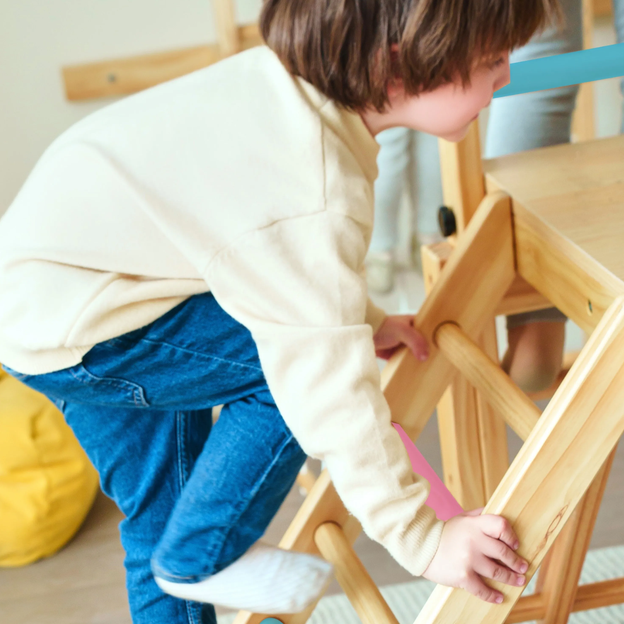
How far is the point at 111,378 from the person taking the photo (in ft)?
2.55

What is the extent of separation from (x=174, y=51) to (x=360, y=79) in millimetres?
1441

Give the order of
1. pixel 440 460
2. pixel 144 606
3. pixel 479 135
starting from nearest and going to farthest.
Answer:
pixel 144 606 → pixel 479 135 → pixel 440 460

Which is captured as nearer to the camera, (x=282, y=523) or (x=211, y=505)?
(x=211, y=505)

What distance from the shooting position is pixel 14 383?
1.85 m

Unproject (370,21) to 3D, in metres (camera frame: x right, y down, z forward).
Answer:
(0.04, -0.21, 0.70)

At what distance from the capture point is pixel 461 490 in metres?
1.12

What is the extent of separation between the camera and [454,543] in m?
0.69

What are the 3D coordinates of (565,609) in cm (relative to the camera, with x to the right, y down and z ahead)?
(29, 34, 113)

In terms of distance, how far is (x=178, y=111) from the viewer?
0.73 m

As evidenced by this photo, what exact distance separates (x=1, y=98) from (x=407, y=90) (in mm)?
1574

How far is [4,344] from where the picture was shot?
2.55ft

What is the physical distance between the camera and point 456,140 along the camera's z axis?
795mm

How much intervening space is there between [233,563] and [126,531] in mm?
110

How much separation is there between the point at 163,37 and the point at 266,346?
61.3 inches

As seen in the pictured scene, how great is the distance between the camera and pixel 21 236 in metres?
0.76

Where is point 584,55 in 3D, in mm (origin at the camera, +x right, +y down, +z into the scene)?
(262, -247, 937)

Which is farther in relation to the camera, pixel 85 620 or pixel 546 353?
pixel 85 620

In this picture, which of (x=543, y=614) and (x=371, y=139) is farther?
(x=543, y=614)

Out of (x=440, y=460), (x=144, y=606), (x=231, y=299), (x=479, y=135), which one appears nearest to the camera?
(x=231, y=299)

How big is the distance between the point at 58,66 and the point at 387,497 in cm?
166

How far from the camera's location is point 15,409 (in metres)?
1.72

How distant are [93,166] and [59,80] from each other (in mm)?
1458
